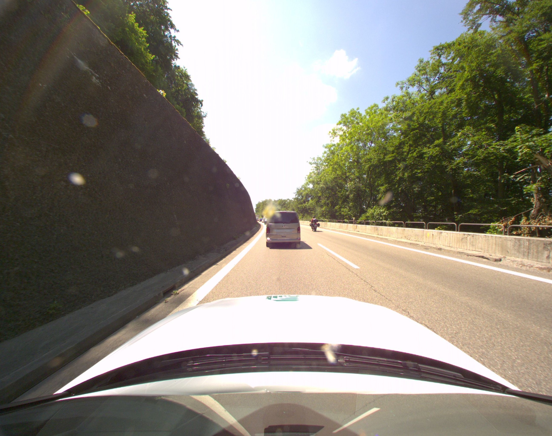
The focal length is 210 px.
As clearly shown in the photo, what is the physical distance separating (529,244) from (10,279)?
12.0 m

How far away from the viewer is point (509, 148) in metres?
12.6

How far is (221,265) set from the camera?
6782 millimetres

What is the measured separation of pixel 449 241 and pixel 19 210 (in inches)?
534

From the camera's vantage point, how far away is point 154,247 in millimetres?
5323

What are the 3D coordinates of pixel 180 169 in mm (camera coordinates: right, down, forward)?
(-4011, -1861, 8299)

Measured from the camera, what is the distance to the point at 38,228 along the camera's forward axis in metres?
2.95

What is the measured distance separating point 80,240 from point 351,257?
25.5 feet

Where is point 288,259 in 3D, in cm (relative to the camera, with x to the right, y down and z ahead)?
(34, 157, 771)

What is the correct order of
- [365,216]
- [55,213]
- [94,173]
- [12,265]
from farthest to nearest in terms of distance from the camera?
1. [365,216]
2. [94,173]
3. [55,213]
4. [12,265]

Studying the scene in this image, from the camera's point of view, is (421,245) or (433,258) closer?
(433,258)

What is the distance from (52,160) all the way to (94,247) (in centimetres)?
157

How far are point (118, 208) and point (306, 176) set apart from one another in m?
53.7

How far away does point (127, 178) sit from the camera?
16.7 feet

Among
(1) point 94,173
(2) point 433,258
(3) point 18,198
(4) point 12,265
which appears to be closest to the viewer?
(4) point 12,265

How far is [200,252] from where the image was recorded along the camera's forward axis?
26.4ft

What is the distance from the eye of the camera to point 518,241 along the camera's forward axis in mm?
6955

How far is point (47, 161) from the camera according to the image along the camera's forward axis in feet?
11.0

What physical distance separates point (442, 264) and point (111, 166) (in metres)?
9.69

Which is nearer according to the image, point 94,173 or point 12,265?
point 12,265

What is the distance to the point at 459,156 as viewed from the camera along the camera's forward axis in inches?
534

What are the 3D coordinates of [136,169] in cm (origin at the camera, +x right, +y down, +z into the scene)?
(-386, -126, 556)

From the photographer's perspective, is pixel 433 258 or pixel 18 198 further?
pixel 433 258
